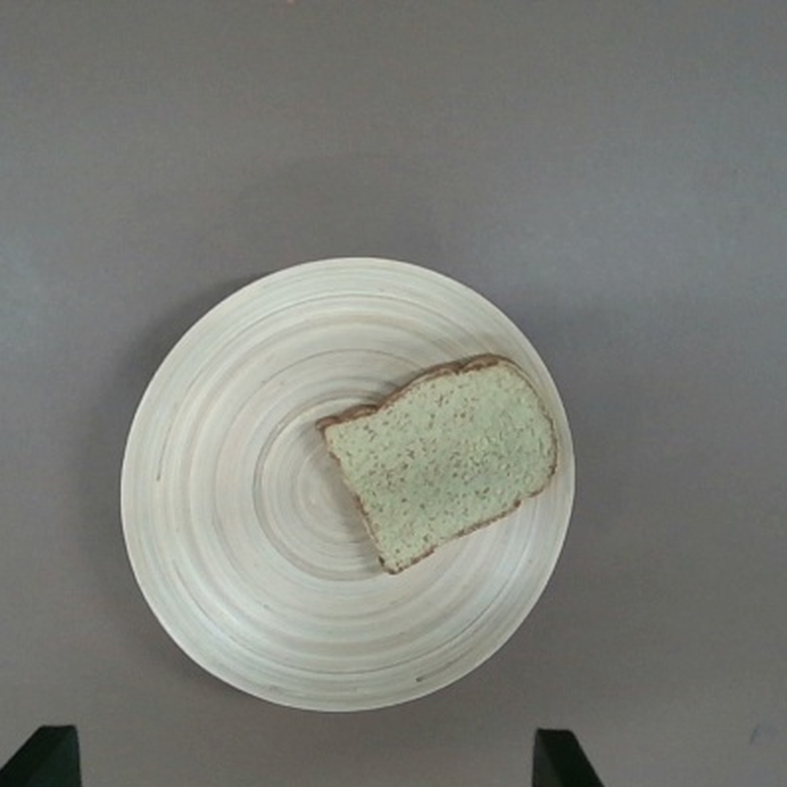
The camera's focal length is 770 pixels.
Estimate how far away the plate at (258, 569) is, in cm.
50.9
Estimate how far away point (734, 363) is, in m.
0.596
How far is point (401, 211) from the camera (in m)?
0.513
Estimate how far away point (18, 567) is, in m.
0.498
